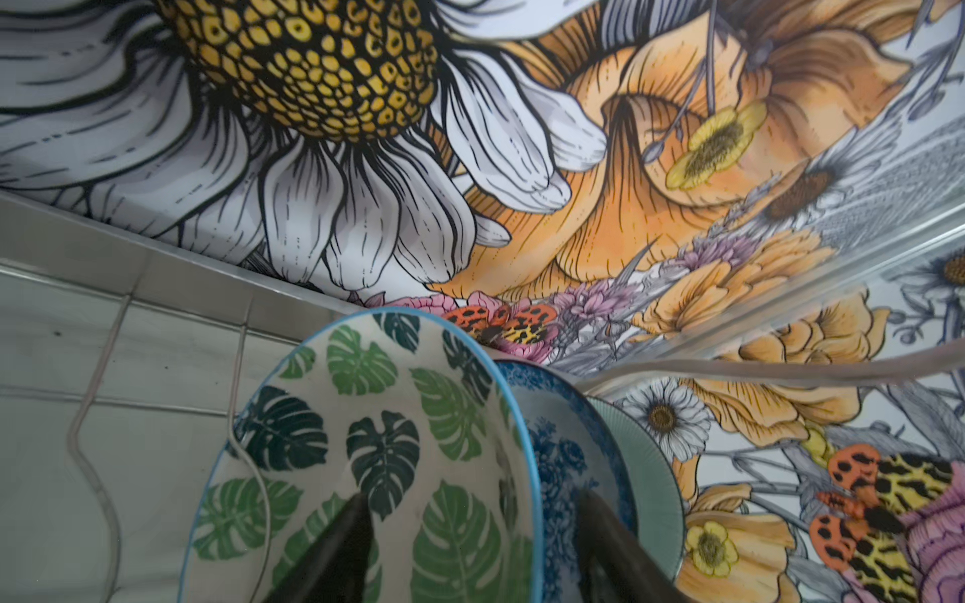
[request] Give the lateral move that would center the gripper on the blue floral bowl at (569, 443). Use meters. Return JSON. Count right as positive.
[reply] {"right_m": 0.049}
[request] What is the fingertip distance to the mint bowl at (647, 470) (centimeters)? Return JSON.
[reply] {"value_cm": 13.8}
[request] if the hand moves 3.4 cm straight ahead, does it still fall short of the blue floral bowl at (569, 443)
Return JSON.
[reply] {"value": true}
